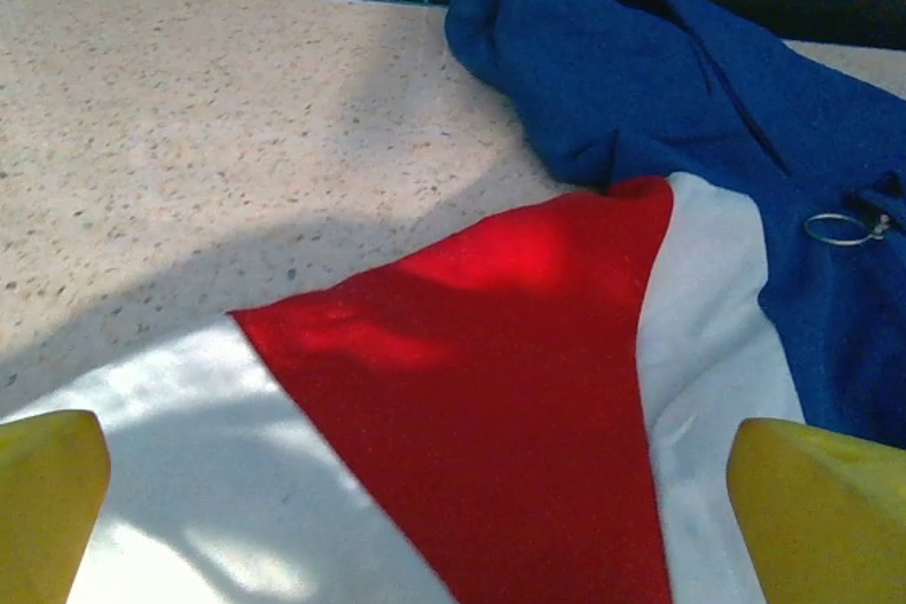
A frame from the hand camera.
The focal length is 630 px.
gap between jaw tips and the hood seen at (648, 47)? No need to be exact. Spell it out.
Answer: ten inches
